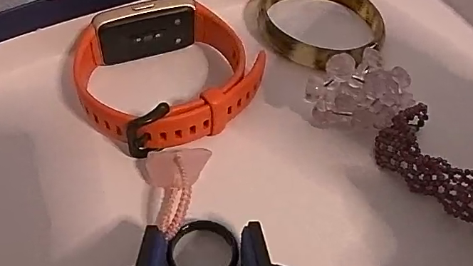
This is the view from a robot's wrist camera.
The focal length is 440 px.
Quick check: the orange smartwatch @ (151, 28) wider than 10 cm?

No.

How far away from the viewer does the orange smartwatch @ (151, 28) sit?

Depth: 176 mm.

